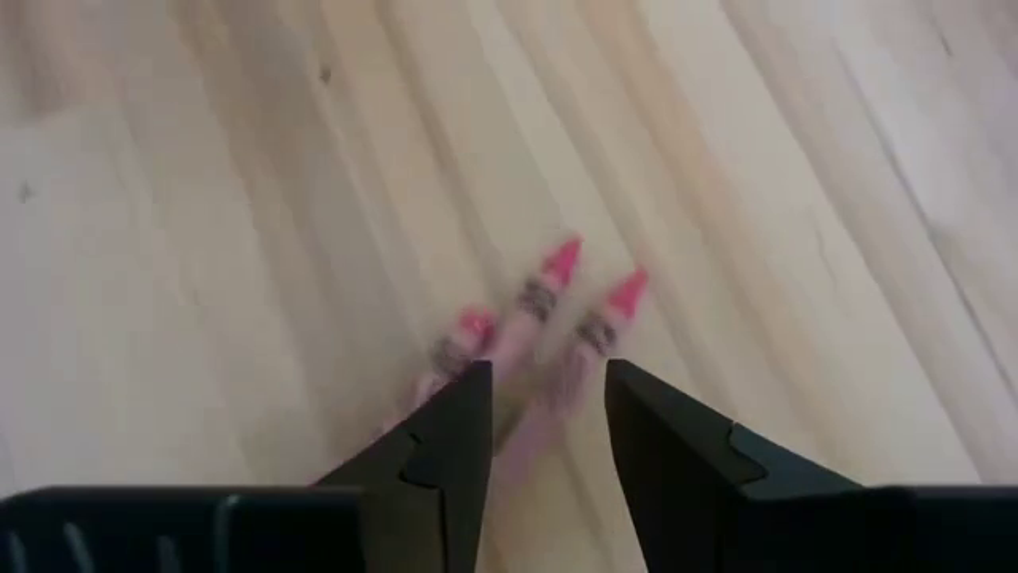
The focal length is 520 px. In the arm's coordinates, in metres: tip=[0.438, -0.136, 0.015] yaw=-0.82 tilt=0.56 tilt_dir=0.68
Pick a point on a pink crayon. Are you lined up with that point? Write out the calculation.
Pink crayon: at (606, 323)
Going straight down, the gripper lands at: (549, 380)
Error right in the picture ≈ 0.015 m
Error up in the picture ≈ 0.013 m
Picture right, in the arm's axes = (cos(yaw), sin(yaw)) = (cos(-0.82), sin(-0.82)) = (0.682, -0.731)
Picture up, in the arm's axes = (-sin(yaw), cos(yaw)) = (0.731, 0.682)
Move = error right × picture right + error up × picture up = 0.015 × (0.682, -0.731) + 0.013 × (0.731, 0.682) = (0.020, -0.002) m
Target = tip + move = (0.438, -0.136) + (0.020, -0.002) = (0.458, -0.138) m
Length of the move = √(0.020² + (-0.002)²) = 0.02010 m
Lined up (within 0.02 m)? 0.02010 ≥ 0.02, so no
